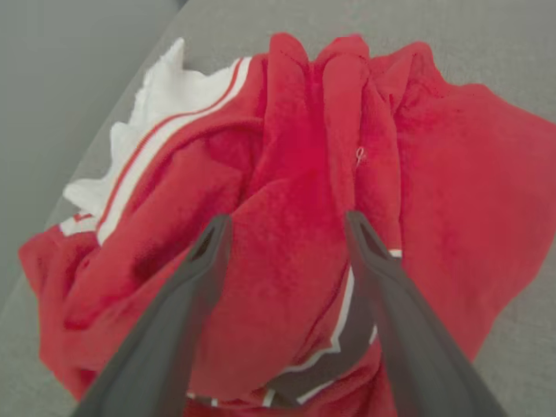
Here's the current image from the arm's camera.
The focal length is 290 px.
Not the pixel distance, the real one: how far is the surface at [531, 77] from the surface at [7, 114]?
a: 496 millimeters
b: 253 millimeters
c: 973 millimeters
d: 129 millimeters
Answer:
a
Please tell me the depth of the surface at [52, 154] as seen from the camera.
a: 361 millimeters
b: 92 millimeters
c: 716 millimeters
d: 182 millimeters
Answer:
a
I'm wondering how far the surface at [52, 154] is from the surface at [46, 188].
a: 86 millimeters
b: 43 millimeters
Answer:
b
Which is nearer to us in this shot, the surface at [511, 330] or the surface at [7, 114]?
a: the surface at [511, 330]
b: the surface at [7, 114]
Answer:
a
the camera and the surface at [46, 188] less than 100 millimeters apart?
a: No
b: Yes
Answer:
a
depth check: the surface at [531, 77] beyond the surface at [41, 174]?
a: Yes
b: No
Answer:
b
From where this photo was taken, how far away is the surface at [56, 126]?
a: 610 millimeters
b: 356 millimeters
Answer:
b
